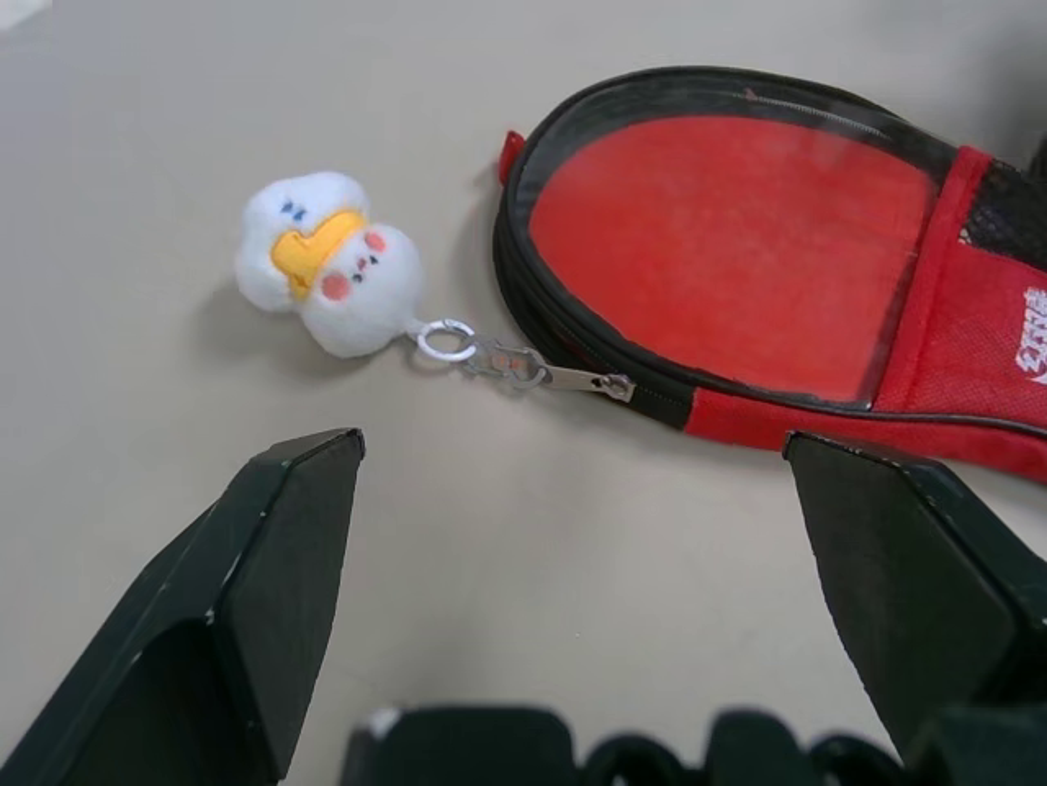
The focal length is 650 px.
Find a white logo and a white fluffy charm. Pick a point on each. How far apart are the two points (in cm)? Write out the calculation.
White logo: at (1031, 359), depth ~ 20.2 cm
White fluffy charm: at (314, 257), depth ~ 19.7 cm
Gap in the image plane ~ 22.7 cm
Depth gap = 20.2 - 19.7 = 0.5 cm
Total distance = sqrt(gap in the image plane**2 + depth gap**2) = sqrt(22.7**2 + 0.5**2) = 22.7 cm
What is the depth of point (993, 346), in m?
0.206
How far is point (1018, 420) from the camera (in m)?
0.194
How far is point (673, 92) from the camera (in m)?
0.271
